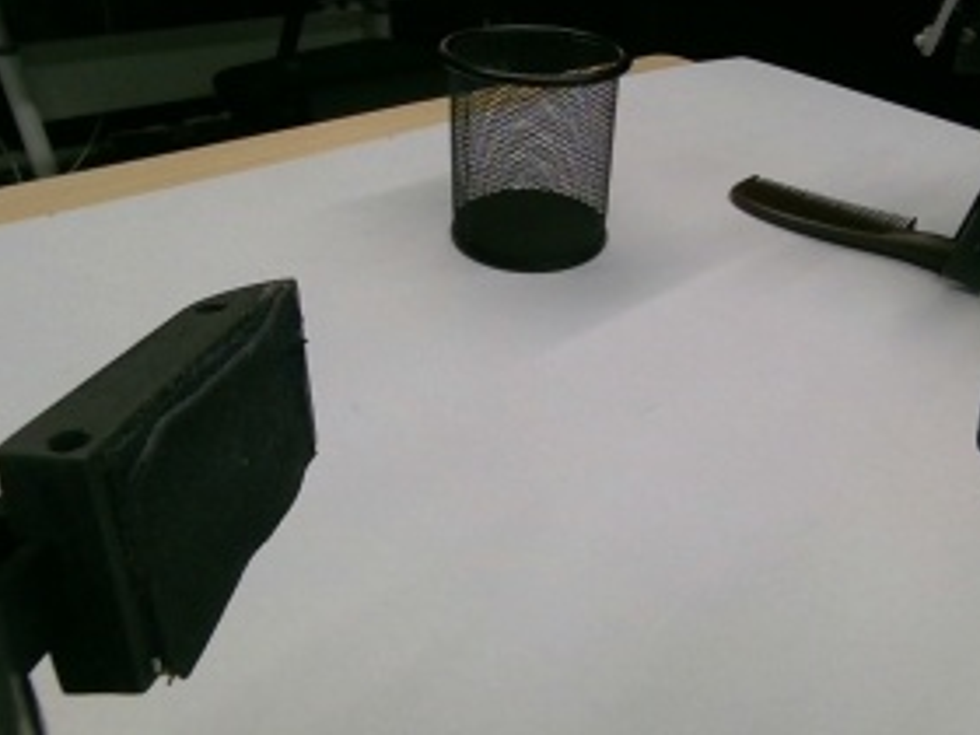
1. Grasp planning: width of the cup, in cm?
About 7.4 centimetres.
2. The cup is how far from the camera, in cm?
About 35.1 centimetres.
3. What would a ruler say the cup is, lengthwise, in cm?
About 12.7 centimetres.
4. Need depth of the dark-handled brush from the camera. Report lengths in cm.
About 43.5 centimetres.
